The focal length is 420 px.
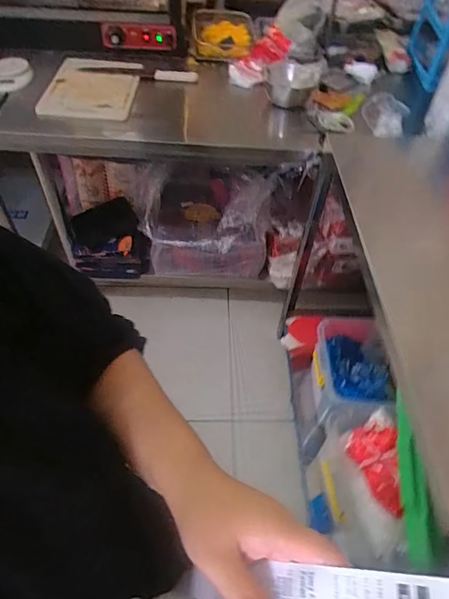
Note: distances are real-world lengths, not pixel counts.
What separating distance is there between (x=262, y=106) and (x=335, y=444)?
3.304 ft

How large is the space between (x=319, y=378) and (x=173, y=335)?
71.7 centimetres

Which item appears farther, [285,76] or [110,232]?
[110,232]

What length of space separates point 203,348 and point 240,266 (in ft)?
1.22

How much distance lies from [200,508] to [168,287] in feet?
5.13

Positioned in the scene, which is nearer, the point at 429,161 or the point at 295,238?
the point at 429,161

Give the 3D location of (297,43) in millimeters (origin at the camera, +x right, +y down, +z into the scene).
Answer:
(246, -861, 1413)

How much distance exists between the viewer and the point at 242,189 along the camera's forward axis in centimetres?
146.2

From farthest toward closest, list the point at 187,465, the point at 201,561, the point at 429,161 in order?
the point at 429,161
the point at 187,465
the point at 201,561

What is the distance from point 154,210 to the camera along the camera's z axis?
5.062ft

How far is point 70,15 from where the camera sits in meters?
1.39

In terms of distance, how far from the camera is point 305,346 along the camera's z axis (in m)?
1.41

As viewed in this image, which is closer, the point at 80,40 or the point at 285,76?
the point at 285,76

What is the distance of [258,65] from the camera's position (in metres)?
1.35

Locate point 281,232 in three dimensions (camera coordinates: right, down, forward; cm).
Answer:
(21.3, -25.0, 155.4)

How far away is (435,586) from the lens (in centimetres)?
22.6

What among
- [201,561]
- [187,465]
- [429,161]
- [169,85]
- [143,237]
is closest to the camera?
[201,561]

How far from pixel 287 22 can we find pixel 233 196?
589 mm

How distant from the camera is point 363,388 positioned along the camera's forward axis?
44.84 inches

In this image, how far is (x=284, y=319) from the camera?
1537 mm

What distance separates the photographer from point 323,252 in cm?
145.6

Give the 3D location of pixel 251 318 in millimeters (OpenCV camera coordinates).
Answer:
(106, 75, 1676)

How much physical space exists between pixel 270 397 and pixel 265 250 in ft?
1.78
